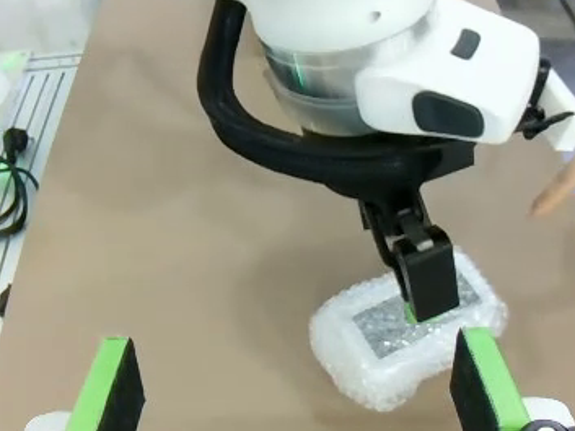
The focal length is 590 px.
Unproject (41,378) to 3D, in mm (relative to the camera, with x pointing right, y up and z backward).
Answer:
(-228, -154, -509)

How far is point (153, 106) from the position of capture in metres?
0.707

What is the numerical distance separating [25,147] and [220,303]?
0.503 meters

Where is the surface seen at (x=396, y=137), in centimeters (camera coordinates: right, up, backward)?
(5.3, 3.7, -28.2)

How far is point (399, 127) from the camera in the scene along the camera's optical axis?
263 mm

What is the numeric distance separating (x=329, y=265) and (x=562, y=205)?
10.16 inches

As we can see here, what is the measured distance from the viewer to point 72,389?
0.502 meters

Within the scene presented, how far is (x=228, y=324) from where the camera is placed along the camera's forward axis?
53.4 centimetres

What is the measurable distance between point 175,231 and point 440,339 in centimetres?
28.8

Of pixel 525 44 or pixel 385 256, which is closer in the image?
pixel 525 44

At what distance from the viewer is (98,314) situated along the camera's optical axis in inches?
21.46

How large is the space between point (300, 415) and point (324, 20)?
34.9 cm

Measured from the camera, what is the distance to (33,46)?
81.80 inches

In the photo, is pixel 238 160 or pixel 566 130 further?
pixel 238 160

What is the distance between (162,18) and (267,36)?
622 millimetres

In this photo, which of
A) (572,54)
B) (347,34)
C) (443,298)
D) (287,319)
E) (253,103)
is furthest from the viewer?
(572,54)

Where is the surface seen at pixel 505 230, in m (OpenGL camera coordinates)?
(0.220, -0.016, -0.573)

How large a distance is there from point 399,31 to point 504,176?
419 millimetres

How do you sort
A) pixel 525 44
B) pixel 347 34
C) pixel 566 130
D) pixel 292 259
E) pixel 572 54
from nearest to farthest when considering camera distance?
1. pixel 347 34
2. pixel 525 44
3. pixel 566 130
4. pixel 292 259
5. pixel 572 54

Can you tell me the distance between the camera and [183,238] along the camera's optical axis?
1.941ft

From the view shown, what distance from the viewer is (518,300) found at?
0.527 m

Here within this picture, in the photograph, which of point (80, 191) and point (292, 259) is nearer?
point (292, 259)

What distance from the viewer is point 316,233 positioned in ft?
1.919
